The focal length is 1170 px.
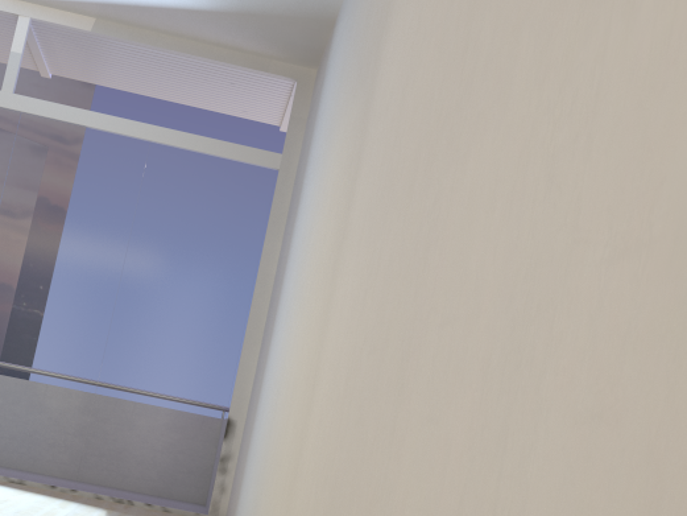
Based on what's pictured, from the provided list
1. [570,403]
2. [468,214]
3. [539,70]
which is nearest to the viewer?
[570,403]

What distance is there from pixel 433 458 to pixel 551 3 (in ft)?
2.67

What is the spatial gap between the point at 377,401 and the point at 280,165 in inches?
253

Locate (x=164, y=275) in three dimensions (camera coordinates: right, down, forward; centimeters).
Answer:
(-137, 13, 893)

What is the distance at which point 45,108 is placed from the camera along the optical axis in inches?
353

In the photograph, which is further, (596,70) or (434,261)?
(434,261)

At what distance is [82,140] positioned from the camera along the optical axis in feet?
29.5

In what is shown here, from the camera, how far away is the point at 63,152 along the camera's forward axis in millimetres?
8965

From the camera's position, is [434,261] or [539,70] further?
[434,261]

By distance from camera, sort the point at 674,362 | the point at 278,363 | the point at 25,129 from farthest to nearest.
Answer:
the point at 25,129
the point at 278,363
the point at 674,362

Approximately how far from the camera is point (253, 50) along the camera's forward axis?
9.13m

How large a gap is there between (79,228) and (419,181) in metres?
6.35

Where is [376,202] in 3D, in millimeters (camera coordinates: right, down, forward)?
(104, -174, 3721)

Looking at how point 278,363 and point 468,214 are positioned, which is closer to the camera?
point 468,214

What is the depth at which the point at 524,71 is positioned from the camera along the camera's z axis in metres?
2.06

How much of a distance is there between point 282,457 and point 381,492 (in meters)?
2.58

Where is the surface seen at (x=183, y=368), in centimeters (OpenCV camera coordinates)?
(-121, 84, 885)

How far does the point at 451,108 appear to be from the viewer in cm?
271

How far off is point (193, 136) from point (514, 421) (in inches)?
302

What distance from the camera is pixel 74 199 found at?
892 centimetres

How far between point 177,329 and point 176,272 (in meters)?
0.44

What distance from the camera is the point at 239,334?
352 inches

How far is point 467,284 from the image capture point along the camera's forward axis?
2133 mm
